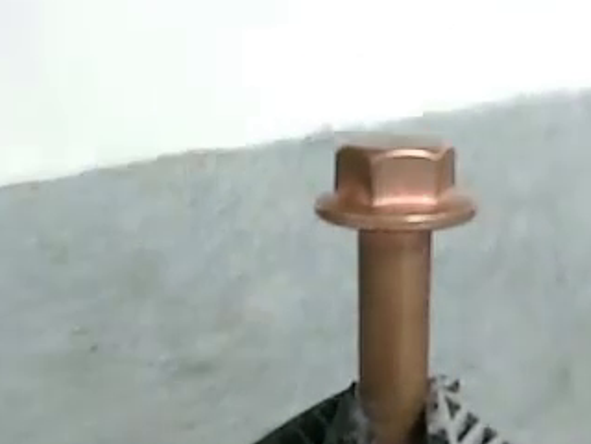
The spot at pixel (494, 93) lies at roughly 46 centimeters from the camera.
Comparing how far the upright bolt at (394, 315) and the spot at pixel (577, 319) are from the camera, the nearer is the upright bolt at (394, 315).
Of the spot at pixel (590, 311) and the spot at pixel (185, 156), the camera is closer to the spot at pixel (590, 311).
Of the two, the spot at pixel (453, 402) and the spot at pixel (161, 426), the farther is the spot at pixel (161, 426).
